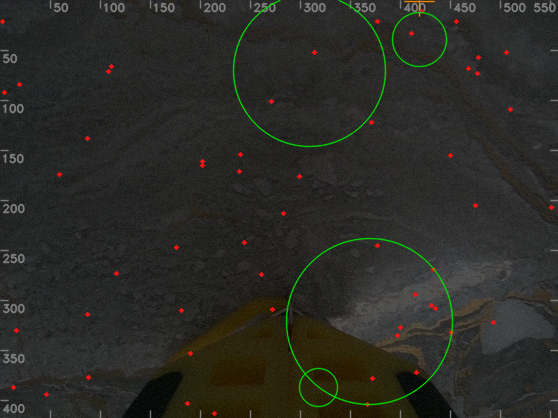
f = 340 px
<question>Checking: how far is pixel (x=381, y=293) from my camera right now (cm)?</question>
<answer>10.0</answer>
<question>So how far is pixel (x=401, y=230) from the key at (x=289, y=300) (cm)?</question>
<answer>3.8</answer>
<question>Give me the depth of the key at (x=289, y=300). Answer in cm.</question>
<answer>10.0</answer>
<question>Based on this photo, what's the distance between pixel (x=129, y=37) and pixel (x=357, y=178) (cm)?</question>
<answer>6.7</answer>
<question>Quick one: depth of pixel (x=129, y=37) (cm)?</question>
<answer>8.2</answer>
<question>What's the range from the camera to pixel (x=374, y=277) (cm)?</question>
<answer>9.8</answer>
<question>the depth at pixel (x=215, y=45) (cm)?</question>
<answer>8.3</answer>
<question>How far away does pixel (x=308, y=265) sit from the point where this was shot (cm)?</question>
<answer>9.8</answer>
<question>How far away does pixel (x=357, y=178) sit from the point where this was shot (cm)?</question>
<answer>9.1</answer>
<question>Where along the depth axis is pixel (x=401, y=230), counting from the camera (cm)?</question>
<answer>9.4</answer>
